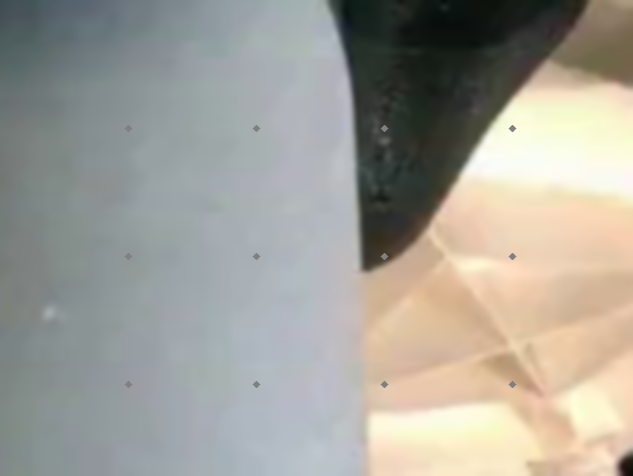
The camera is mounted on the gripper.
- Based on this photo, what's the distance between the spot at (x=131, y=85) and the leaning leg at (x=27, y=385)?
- 19 mm.
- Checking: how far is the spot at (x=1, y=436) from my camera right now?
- 44 mm.
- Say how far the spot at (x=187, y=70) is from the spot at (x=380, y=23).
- 19 mm.
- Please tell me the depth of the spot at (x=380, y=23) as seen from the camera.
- 71 mm.
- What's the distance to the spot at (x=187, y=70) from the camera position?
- 58 mm.
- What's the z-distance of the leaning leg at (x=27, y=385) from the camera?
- 46 mm.
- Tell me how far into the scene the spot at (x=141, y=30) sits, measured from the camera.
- 58 mm.
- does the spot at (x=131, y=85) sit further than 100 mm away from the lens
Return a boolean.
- False
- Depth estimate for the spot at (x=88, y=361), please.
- 47 mm.
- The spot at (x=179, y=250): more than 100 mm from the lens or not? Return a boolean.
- False
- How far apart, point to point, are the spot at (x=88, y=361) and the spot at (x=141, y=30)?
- 22 mm.
